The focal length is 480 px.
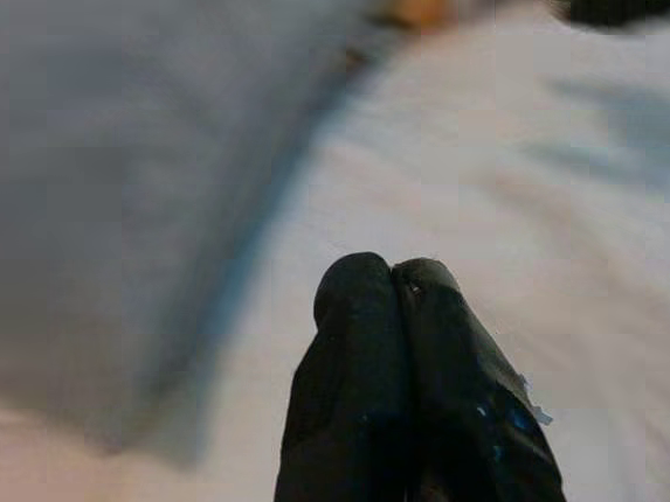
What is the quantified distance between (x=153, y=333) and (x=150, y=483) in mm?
86

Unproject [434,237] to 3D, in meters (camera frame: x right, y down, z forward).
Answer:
(0.059, -0.008, 0.275)

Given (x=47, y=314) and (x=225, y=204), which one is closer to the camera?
(x=47, y=314)

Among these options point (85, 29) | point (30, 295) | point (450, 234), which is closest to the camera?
point (30, 295)

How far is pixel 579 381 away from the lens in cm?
22.2

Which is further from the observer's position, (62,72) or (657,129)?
(657,129)

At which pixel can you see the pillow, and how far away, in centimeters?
(123, 171), 18.8 centimeters

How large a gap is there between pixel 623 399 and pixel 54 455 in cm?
27.7

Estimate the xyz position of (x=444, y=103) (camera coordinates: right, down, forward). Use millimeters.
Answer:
(81, -109, 343)

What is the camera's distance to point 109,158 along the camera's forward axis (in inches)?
7.35

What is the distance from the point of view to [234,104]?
0.23 m

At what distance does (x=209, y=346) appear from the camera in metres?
0.26

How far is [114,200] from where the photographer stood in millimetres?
185

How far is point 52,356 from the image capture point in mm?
169

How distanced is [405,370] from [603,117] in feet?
1.05

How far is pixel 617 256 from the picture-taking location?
25.5cm

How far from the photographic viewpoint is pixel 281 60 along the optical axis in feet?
0.83

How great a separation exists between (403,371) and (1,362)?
0.536ft
